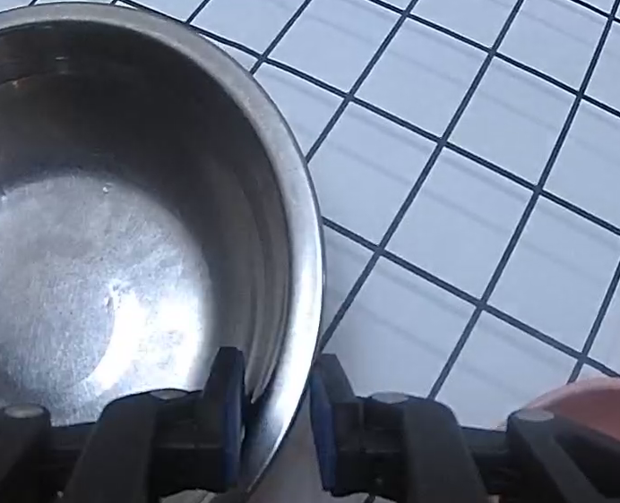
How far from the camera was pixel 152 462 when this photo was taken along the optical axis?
8.1 cm

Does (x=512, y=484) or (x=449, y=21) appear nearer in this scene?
(x=512, y=484)

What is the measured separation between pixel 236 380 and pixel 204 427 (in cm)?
2.2

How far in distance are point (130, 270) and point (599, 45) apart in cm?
20.5

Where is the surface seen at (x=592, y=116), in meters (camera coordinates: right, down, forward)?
(0.110, -0.051, 0.238)

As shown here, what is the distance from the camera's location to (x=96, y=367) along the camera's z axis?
18.8 centimetres

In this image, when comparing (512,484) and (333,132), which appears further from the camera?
(333,132)

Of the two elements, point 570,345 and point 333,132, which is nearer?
point 570,345

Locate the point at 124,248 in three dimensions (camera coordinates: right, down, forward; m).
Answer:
(-0.056, -0.001, 0.196)

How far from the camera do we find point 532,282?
0.22 m

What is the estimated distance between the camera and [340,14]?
0.26 m

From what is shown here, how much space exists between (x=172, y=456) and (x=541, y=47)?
0.23 m

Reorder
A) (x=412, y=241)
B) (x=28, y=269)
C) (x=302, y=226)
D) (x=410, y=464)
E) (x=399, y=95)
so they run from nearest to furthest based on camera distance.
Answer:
(x=410, y=464), (x=302, y=226), (x=28, y=269), (x=412, y=241), (x=399, y=95)

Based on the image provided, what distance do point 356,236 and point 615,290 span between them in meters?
0.09

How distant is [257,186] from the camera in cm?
17.1

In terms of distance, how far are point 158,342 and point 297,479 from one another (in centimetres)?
6.1

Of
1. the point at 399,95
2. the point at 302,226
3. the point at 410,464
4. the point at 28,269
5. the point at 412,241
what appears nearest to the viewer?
the point at 410,464

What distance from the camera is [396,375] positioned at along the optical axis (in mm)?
210

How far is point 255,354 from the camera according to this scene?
166mm

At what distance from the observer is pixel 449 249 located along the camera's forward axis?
0.733 ft

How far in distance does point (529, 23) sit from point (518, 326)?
12.8 centimetres

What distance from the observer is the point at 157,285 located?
192 millimetres

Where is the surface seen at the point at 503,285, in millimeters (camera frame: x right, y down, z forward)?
(65, 12, 218)
